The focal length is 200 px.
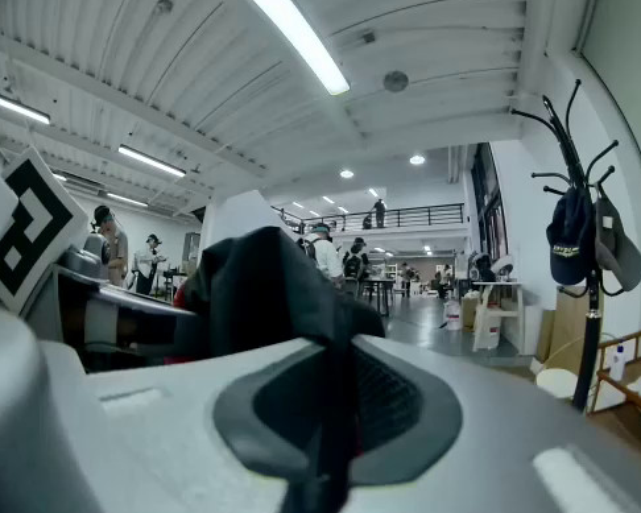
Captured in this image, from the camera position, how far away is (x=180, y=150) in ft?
8.481

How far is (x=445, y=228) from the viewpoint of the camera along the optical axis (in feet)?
14.747

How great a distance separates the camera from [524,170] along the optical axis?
4.798ft

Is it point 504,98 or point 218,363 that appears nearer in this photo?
point 218,363

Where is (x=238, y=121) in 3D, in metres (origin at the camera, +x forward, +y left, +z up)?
(2.074, 1.061, 1.623)

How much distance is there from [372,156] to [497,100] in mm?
1688

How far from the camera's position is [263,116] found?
199.1cm

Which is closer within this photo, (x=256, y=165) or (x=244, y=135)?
(x=244, y=135)

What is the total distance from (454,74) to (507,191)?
6.279 ft

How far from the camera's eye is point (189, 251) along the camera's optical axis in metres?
4.607

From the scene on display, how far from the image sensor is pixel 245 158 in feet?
9.806

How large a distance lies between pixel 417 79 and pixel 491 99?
0.909 m

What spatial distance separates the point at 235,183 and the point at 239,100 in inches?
83.91

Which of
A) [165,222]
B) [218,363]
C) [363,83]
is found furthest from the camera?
[165,222]

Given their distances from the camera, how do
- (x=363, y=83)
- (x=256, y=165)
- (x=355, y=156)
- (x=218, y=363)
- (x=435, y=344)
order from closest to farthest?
(x=218, y=363)
(x=363, y=83)
(x=435, y=344)
(x=355, y=156)
(x=256, y=165)

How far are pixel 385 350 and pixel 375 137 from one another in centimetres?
276.8

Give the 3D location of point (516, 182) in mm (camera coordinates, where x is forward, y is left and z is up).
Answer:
(1725, -2494, 905)

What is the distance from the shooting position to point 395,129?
2105 mm

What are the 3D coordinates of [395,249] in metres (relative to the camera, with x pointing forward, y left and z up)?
(4.934, -1.934, 0.153)

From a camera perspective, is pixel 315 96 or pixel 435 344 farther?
pixel 435 344

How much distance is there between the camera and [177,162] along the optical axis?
9.536 ft

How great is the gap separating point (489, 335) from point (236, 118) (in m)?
3.867

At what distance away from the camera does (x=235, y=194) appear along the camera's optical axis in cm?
376.3
